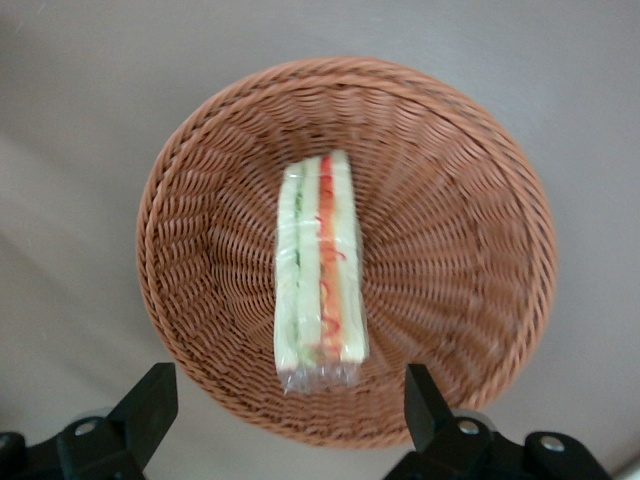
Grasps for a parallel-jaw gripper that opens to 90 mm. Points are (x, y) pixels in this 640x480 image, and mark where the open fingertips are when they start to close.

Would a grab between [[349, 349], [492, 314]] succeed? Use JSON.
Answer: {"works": false, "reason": "finger_hits_object"}

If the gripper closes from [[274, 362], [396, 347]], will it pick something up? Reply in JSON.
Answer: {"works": true}

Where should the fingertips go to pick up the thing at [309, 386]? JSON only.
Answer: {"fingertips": [[262, 349], [398, 326]]}

